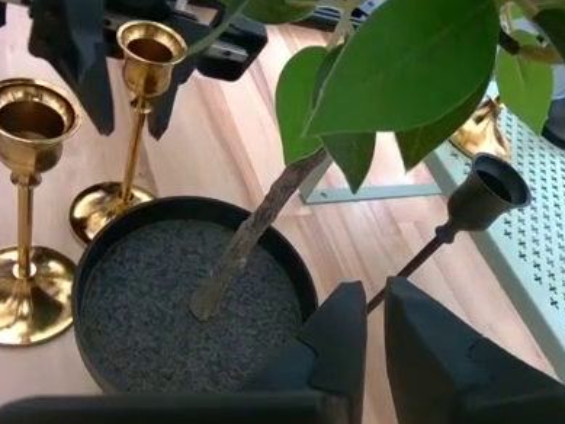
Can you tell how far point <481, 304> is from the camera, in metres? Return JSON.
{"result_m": 0.46}
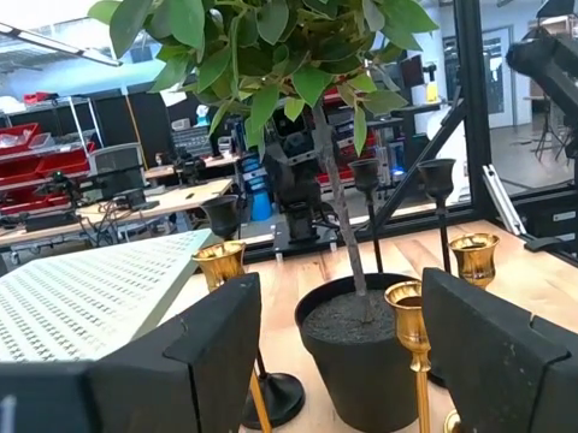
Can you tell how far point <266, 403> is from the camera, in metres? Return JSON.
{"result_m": 0.36}
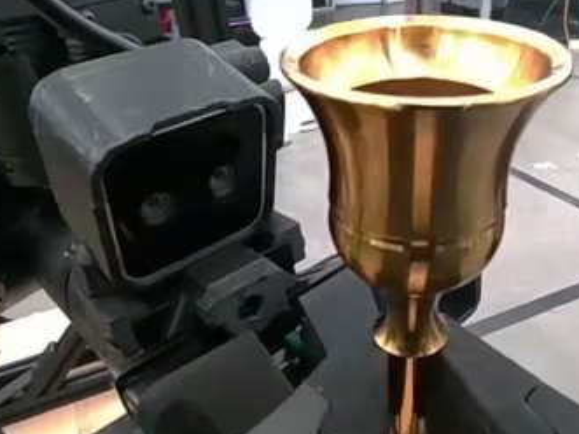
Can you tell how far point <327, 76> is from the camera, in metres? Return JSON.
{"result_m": 0.08}
